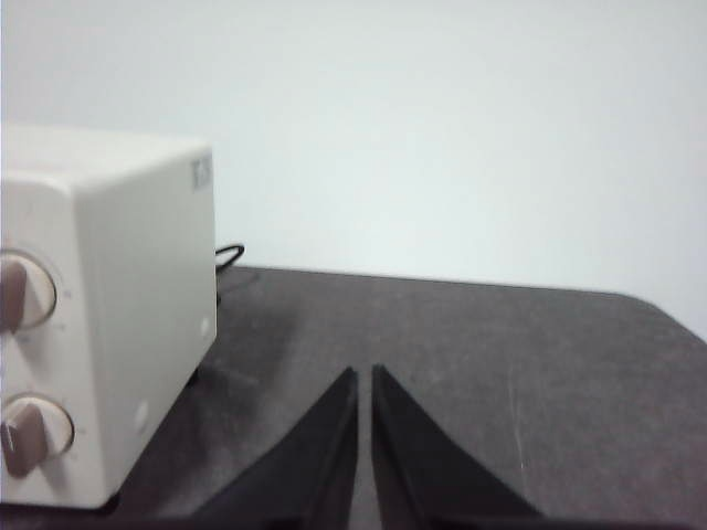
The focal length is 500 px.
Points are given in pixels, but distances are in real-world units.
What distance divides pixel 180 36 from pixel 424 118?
1.074 feet

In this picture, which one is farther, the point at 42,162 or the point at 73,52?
the point at 73,52

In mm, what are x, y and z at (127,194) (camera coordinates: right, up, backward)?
(-123, 36, -261)

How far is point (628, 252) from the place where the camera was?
722mm

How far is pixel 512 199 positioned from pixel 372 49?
0.906 ft

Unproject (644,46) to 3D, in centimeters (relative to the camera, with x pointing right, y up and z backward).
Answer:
(35.8, 27.5, -63.3)

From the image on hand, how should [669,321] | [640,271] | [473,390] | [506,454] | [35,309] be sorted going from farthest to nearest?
[640,271], [669,321], [473,390], [506,454], [35,309]

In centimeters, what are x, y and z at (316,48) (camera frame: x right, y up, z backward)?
(-5.8, 27.5, -63.7)

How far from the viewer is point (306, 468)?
0.08 m

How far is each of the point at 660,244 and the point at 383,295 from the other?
40.5 cm

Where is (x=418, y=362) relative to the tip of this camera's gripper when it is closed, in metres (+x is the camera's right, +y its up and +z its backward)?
(0.055, -0.071, -0.380)

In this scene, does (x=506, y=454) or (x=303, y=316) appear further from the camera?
(x=303, y=316)

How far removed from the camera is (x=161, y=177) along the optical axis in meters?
0.30

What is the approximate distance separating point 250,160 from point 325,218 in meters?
0.13

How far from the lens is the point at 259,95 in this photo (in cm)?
65.5

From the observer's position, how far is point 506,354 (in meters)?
0.54

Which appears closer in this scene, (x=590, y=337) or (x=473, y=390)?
(x=473, y=390)

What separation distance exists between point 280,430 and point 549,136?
51.9 centimetres

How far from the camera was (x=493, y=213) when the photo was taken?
2.320 feet

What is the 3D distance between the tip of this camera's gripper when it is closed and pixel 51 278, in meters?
0.18

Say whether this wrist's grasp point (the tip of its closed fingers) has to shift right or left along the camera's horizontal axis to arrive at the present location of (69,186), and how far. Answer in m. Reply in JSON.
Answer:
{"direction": "left", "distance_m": 0.130}

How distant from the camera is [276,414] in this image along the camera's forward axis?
1.326ft

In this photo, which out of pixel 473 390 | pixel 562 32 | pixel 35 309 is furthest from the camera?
pixel 562 32

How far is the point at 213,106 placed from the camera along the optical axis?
0.66 metres

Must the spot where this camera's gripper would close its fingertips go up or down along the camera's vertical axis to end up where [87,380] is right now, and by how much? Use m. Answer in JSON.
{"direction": "down", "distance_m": 0.028}

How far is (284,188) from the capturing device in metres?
0.70

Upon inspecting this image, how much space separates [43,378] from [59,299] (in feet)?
0.14
